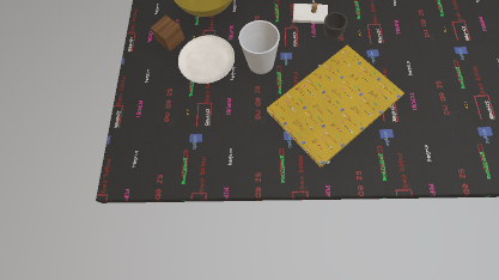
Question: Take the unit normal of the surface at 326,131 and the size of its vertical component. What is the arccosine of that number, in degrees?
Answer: 0

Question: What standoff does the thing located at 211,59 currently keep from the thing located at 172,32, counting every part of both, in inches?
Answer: 0.8

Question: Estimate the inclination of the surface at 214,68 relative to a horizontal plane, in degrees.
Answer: 1

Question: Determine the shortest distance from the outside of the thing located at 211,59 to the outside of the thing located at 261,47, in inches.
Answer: 1.2

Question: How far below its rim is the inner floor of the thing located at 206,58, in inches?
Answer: 0.3

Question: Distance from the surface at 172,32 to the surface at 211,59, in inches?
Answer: 4.1

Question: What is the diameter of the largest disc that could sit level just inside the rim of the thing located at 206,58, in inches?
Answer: 5.0

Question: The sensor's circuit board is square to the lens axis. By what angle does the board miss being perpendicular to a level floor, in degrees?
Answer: 69

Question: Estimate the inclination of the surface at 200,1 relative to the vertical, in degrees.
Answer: 88

